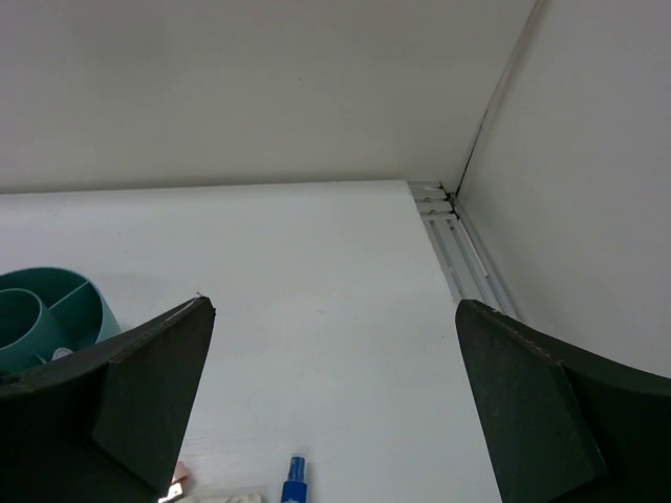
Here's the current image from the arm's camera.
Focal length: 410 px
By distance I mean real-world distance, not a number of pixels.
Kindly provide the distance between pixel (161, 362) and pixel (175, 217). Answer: roughly 52.1 cm
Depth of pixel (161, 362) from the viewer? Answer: roughly 10.8 cm
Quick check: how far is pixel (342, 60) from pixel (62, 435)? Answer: roughly 53.0 cm
